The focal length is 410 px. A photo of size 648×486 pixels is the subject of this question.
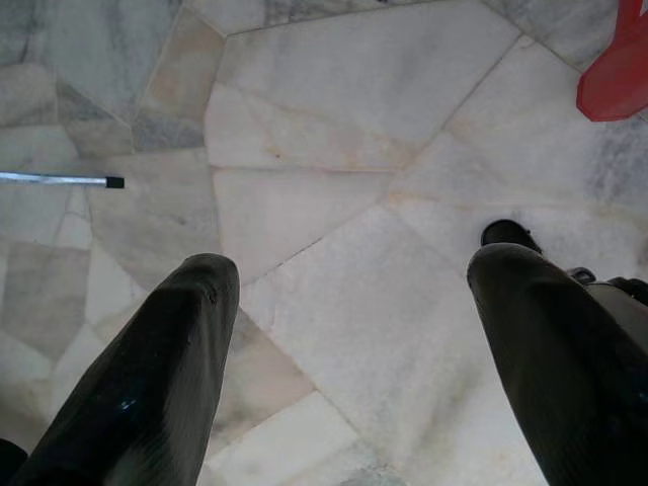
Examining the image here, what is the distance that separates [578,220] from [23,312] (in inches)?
44.78

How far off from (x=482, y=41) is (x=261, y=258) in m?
0.49

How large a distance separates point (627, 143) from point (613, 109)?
0.217ft

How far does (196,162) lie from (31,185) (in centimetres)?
44.0

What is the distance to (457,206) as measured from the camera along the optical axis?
61.9 centimetres

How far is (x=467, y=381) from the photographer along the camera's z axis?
2.079ft

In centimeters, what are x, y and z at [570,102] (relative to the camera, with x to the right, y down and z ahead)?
(33.7, -19.8, 57.0)

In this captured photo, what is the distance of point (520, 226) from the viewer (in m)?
0.59

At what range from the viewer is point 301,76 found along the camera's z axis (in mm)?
671

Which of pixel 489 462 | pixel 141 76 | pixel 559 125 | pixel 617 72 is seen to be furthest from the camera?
pixel 141 76

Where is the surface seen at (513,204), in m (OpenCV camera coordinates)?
(0.269, -0.059, 0.598)

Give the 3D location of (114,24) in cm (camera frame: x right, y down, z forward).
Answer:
(-41.5, -42.4, 78.4)

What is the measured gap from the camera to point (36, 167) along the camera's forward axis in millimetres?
885

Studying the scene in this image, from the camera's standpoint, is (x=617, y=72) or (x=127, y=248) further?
(x=127, y=248)

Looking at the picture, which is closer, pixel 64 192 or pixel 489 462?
pixel 489 462

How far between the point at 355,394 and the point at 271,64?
572 millimetres

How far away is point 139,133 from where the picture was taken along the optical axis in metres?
0.79

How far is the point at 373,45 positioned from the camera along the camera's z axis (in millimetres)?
634

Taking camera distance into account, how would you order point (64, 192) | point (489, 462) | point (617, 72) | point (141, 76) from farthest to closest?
point (64, 192)
point (141, 76)
point (489, 462)
point (617, 72)

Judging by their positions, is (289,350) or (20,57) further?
(20,57)

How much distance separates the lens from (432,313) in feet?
2.10

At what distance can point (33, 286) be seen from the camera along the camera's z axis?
92.2 cm

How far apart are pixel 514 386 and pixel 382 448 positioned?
2.241 ft
